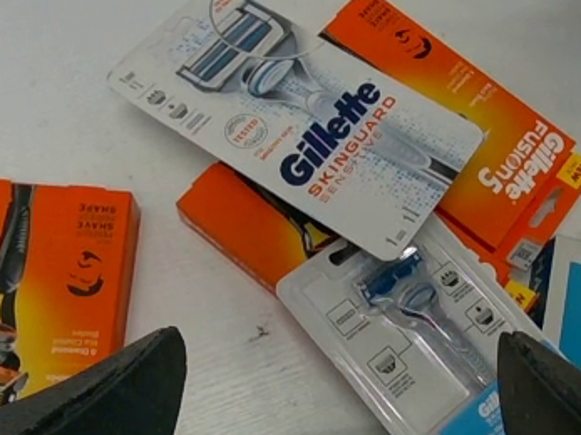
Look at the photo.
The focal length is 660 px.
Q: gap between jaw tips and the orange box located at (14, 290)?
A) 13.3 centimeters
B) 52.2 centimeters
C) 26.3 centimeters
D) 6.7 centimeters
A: C) 26.3 centimeters
